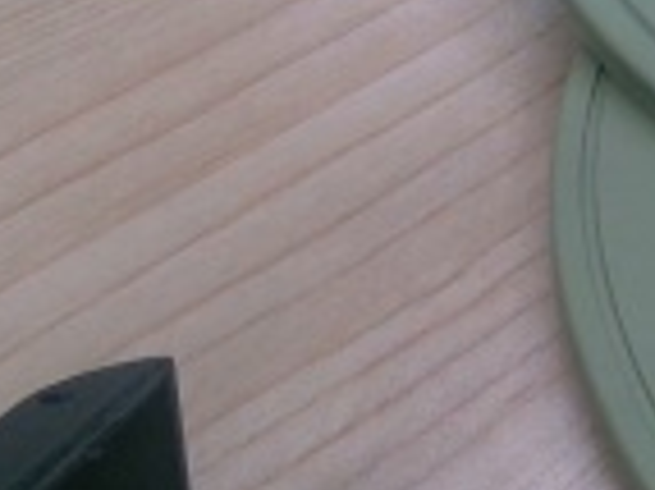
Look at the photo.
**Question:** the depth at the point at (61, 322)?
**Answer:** about 137 millimeters

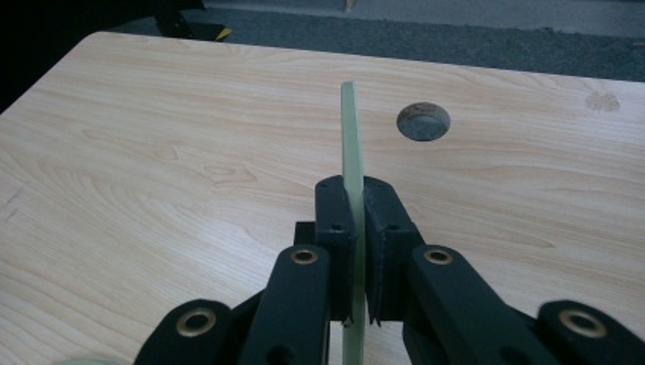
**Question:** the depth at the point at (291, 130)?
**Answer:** about 341 millimeters

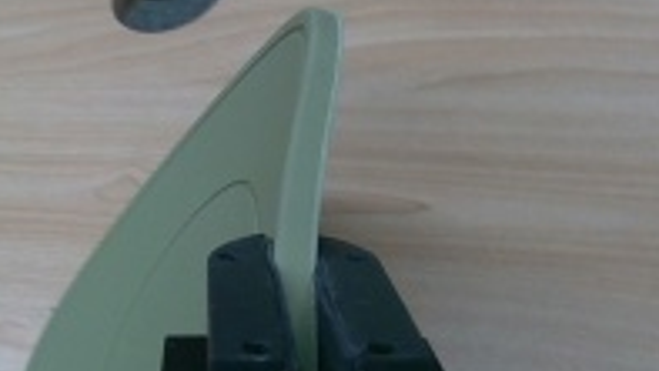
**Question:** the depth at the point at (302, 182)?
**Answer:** about 115 millimeters

